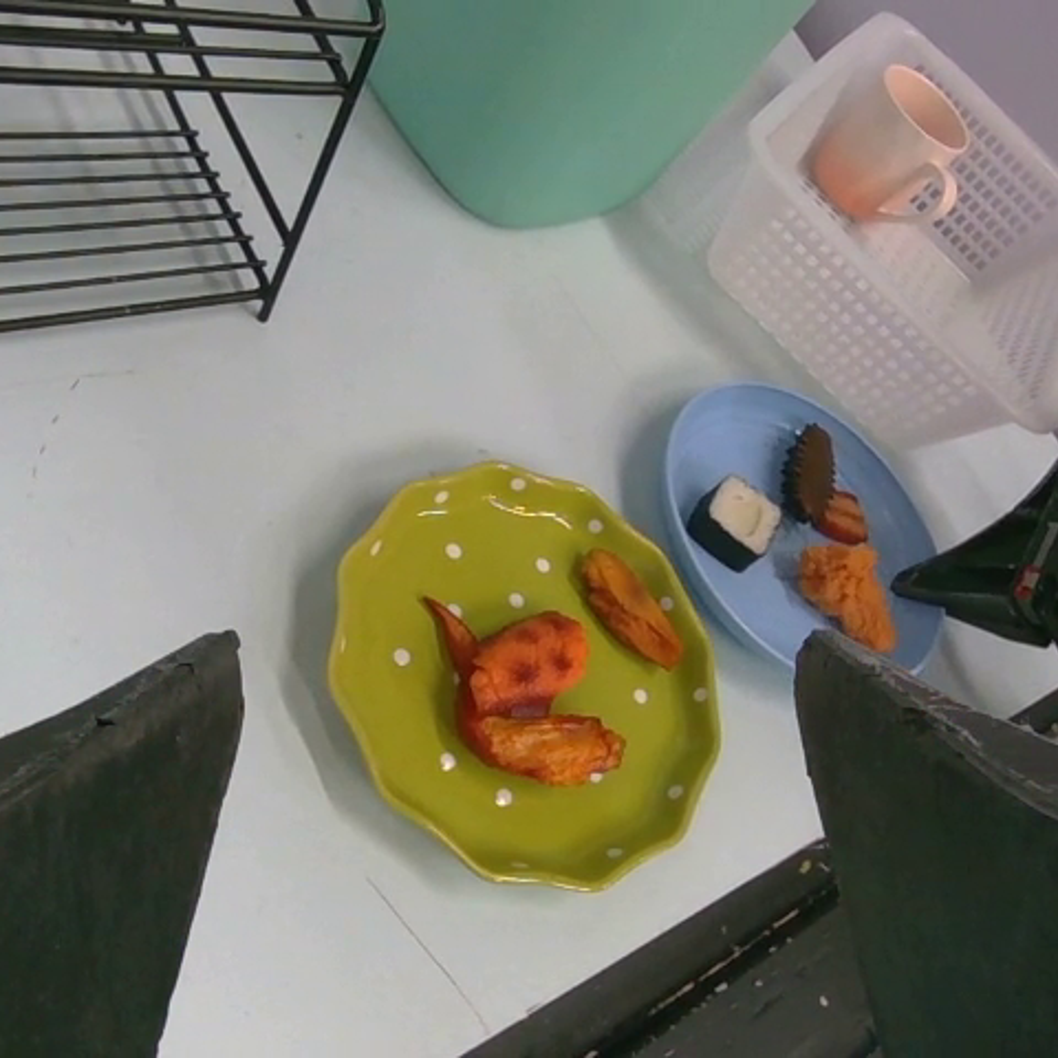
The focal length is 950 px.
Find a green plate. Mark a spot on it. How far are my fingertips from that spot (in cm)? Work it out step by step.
Where the fingertips would meet: pixel (516, 652), depth ~ 14.9 cm
Green plate: pixel (483, 534), depth ~ 45.4 cm
Ahead = object depth - fingertip depth = 45.4 - 14.9 = 30.5 cm
Right of the fingertips ~ -1.9 cm
Down from the fingertips ~ -1.7 cm
Straight-line distance = sqrt(ahead**2 + right**2 + down**2) = sqrt(30.5**2 + (-1.9)**2 + (-1.7)**2) = 30.6 cm
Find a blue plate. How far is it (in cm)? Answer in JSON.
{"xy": [743, 419], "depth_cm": 58.1}
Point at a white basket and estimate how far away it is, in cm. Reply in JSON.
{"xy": [984, 298], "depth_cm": 80.0}
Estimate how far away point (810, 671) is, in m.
0.14
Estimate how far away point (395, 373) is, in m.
0.48
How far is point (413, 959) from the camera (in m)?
0.36
